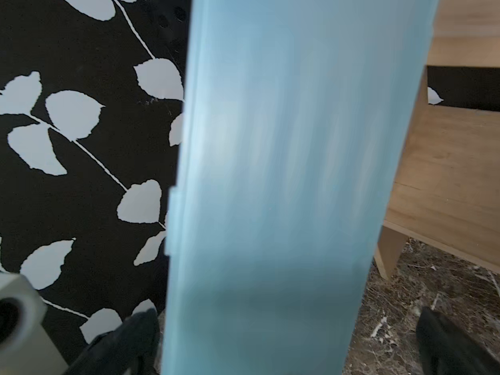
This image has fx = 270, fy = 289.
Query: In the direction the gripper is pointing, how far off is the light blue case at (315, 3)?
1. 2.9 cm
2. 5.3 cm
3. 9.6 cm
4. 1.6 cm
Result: 4.
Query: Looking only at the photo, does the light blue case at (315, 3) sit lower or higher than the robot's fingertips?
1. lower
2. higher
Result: 2.
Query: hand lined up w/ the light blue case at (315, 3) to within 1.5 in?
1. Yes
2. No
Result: 2.
